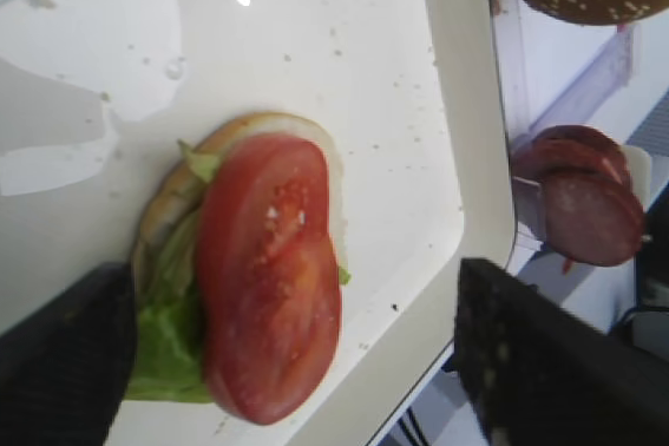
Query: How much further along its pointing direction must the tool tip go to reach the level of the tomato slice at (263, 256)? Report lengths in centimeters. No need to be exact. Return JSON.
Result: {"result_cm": 5}
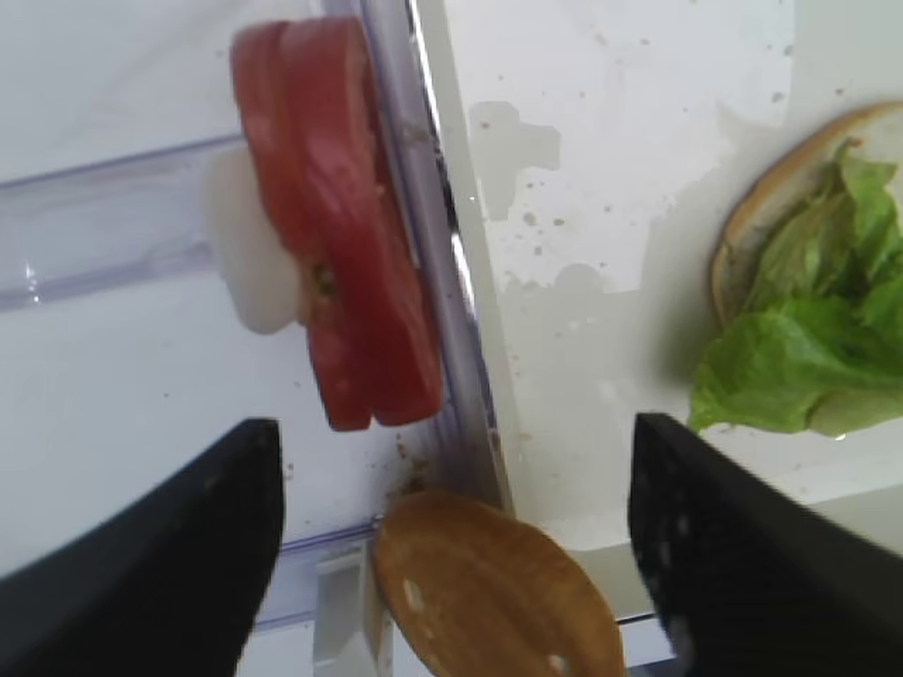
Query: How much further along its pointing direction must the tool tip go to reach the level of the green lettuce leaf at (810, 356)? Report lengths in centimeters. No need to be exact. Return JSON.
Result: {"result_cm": 5}
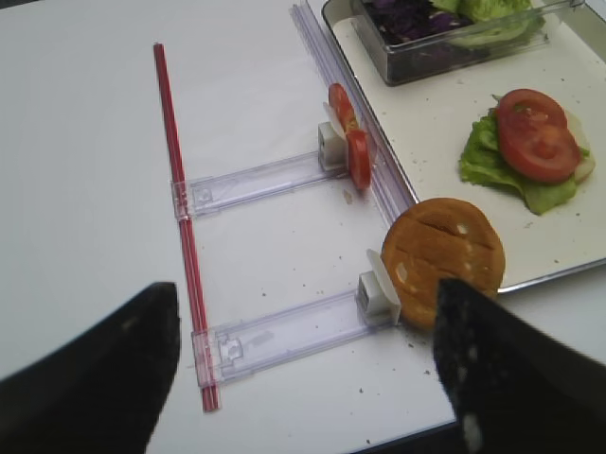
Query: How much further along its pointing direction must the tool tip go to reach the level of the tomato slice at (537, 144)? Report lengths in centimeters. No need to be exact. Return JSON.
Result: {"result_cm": 25}
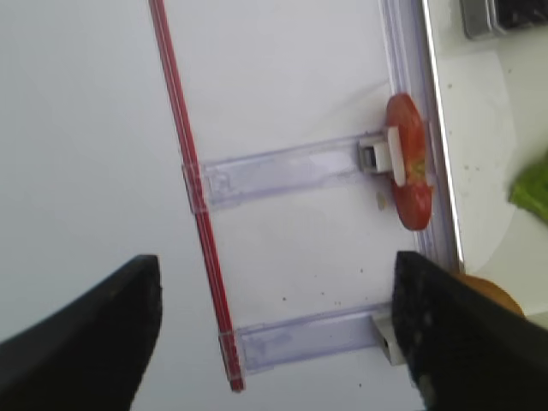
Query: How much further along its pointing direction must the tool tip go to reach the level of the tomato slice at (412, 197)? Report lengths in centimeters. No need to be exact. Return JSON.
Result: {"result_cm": 15}
